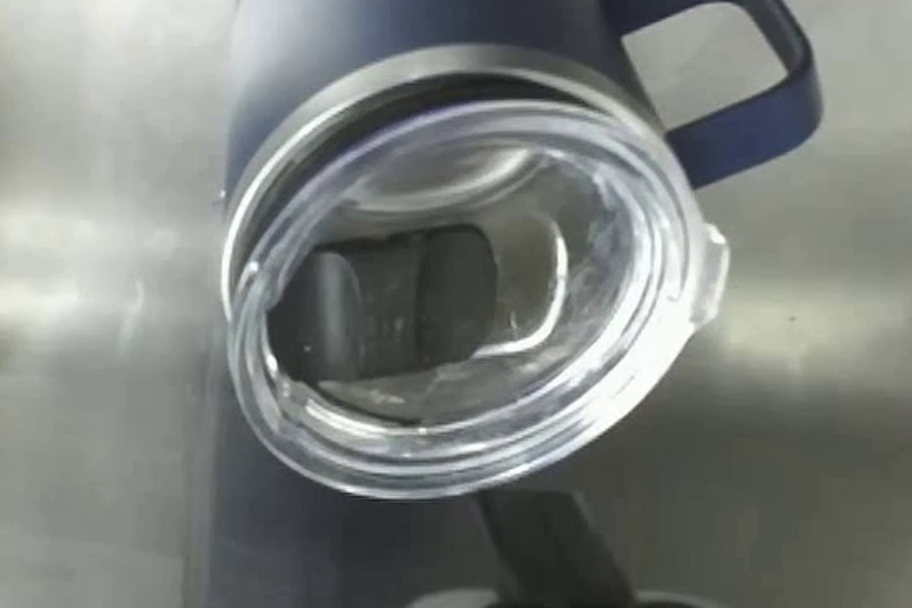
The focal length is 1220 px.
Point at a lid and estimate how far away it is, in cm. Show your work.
Position in the image: (476, 281)
Endpoints: (253, 422), (678, 167)
Apparent span = √((678 − 253)² + (422 − 167)²) = 496 px
Physical span ≈ 9.0 cm
Depth = focal length × physical span ÷ apparent span = 1220 × 9.0 ÷ 496 = 22.1 cm
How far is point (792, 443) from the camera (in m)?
0.38
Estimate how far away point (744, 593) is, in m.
0.33
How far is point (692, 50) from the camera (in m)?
0.31
